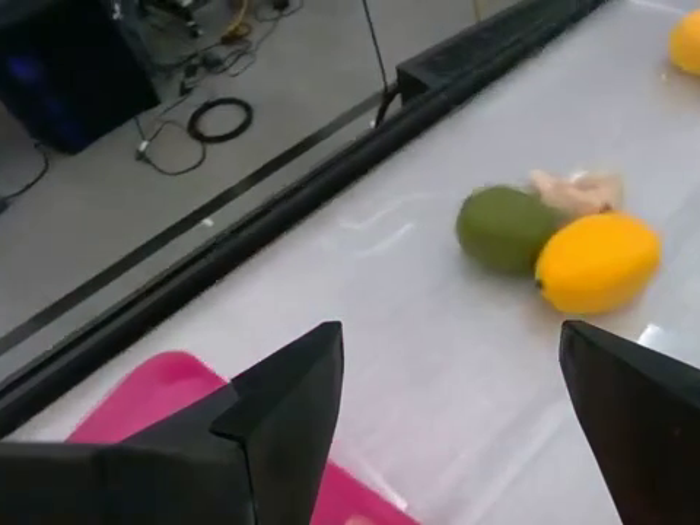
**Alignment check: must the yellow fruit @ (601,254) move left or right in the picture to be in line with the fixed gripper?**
Left

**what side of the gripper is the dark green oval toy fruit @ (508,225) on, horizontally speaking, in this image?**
Right

